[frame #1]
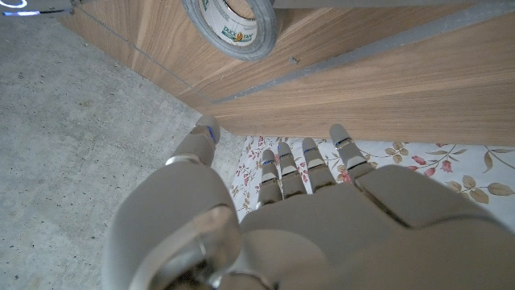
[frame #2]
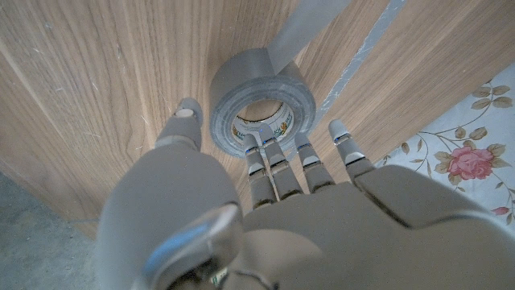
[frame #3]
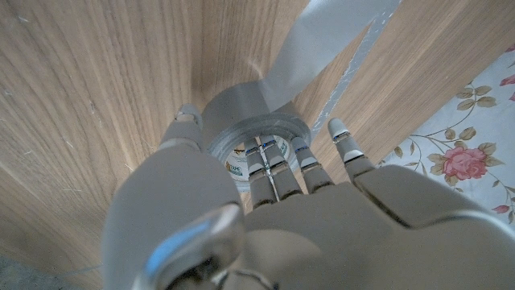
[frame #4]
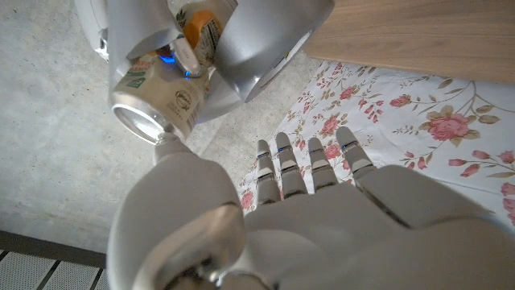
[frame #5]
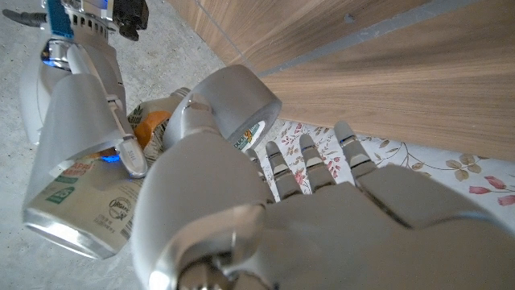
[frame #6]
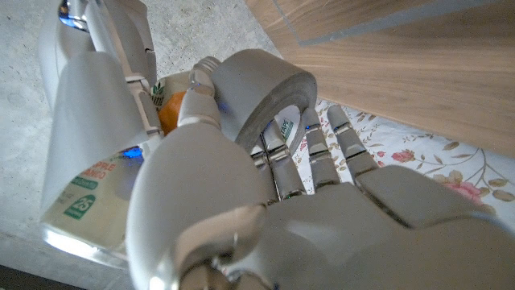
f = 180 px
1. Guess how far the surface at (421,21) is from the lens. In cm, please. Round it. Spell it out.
Twenty-five centimetres
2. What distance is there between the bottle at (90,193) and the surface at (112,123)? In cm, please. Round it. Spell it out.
Four centimetres
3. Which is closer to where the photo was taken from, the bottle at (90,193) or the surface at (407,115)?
The bottle at (90,193)
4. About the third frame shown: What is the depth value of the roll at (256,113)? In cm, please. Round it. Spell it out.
Fifteen centimetres
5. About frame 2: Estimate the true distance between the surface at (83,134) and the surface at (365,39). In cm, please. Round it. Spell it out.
Thirty-eight centimetres
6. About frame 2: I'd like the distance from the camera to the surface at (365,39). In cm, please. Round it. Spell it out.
Twenty-one centimetres
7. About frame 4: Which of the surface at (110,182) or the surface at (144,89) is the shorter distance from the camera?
The surface at (144,89)
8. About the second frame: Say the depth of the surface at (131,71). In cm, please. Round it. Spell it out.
Nineteen centimetres
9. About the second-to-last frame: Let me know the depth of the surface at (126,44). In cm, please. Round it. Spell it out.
Sixty-eight centimetres
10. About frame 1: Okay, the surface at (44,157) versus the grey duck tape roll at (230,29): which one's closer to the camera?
The grey duck tape roll at (230,29)
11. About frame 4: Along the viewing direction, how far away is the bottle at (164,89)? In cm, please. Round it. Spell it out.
Fourteen centimetres
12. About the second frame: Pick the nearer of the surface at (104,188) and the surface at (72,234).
The surface at (104,188)
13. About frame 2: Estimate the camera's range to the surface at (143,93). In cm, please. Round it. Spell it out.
Twenty-two centimetres
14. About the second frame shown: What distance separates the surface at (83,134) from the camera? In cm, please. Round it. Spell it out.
Twenty-five centimetres
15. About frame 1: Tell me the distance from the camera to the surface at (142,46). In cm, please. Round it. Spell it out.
Forty-nine centimetres
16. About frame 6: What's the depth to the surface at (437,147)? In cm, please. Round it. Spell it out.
Thirty-nine centimetres
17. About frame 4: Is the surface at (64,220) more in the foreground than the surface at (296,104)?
No
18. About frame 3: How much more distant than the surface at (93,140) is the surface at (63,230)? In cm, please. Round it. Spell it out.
Ten centimetres
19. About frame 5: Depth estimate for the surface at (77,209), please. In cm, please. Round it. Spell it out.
Twelve centimetres
